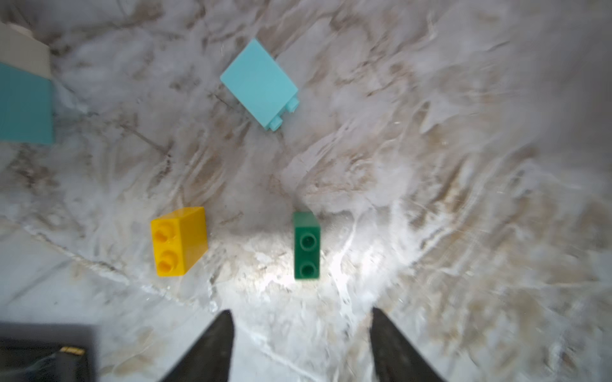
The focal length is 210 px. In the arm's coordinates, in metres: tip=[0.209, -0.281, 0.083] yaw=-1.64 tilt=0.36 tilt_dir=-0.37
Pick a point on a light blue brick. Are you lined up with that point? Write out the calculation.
Light blue brick: pixel (258, 82)
Spot straight below the gripper: (296, 280)
Offset right in the image ≈ -0.022 m
Offset up in the image ≈ 0.114 m
Image right, in the arm's axes = (cos(yaw), sin(yaw)) = (cos(-1.64), sin(-1.64)) = (-0.069, -0.998)
Image up, in the arm's axes = (-sin(yaw), cos(yaw)) = (0.998, -0.069)
Move = offset right × image right + offset up × image up = -0.022 × (-0.069, -0.998) + 0.114 × (0.998, -0.069) = (0.115, 0.014) m
Goal = tip + move = (0.209, -0.281) + (0.115, 0.014) = (0.324, -0.267) m
Distance to move = √(0.115² + 0.014²) = 0.116 m
Lined up (within 0.02 m)? 0.116 ≥ 0.02, so no
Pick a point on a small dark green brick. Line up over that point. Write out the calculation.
Small dark green brick: pixel (307, 246)
Spot straight below the gripper: (296, 280)
Offset right in the image ≈ 0.006 m
Offset up in the image ≈ 0.019 m
Image right, in the arm's axes = (cos(yaw), sin(yaw)) = (cos(-1.64), sin(-1.64)) = (-0.069, -0.998)
Image up, in the arm's axes = (-sin(yaw), cos(yaw)) = (0.998, -0.069)
Move = offset right × image right + offset up × image up = 0.006 × (-0.069, -0.998) + 0.019 × (0.998, -0.069) = (0.019, -0.007) m
Goal = tip + move = (0.209, -0.281) + (0.019, -0.007) = (0.228, -0.288) m
Distance to move = √(0.019² + (-0.007)²) = 0.02025 m
Already lined up (within 0.02 m)? 0.02025 ≥ 0.02, so no
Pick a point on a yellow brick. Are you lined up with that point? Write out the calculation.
Yellow brick: pixel (178, 242)
Spot straight below the gripper: (296, 280)
Offset right in the image ≈ -0.069 m
Offset up in the image ≈ 0.023 m
Image right, in the arm's axes = (cos(yaw), sin(yaw)) = (cos(-1.64), sin(-1.64)) = (-0.069, -0.998)
Image up, in the arm's axes = (-sin(yaw), cos(yaw)) = (0.998, -0.069)
Move = offset right × image right + offset up × image up = -0.069 × (-0.069, -0.998) + 0.023 × (0.998, -0.069) = (0.028, 0.067) m
Goal = tip + move = (0.209, -0.281) + (0.028, 0.067) = (0.237, -0.214) m
Distance to move = √(0.028² + 0.067²) = 0.073 m
Lined up (within 0.02 m)? 0.073 ≥ 0.02, so no
